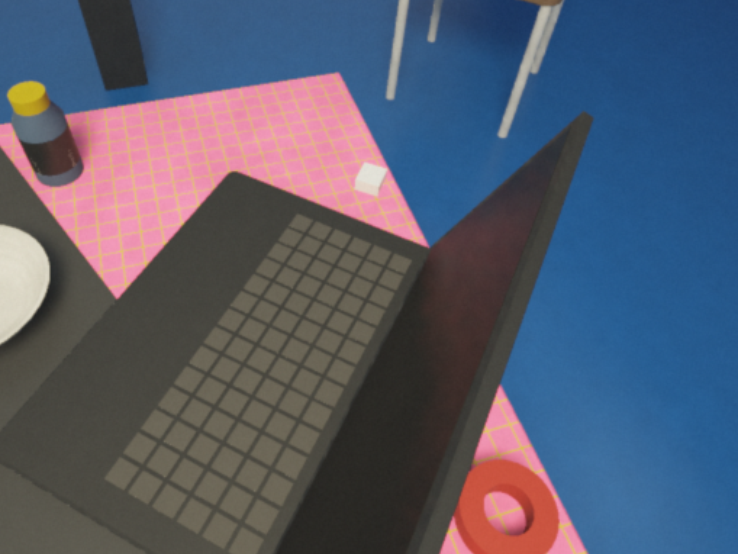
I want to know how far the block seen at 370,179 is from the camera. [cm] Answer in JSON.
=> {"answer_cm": 56.9}
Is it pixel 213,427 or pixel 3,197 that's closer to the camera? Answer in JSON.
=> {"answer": "pixel 213,427"}
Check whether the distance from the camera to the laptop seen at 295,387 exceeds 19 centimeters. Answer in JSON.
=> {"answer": true}
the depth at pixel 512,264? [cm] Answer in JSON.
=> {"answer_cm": 31.4}
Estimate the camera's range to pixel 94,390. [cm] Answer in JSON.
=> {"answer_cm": 42.1}
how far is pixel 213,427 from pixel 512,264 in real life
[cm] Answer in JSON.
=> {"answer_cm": 23.4}
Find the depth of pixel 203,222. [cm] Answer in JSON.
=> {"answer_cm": 52.1}
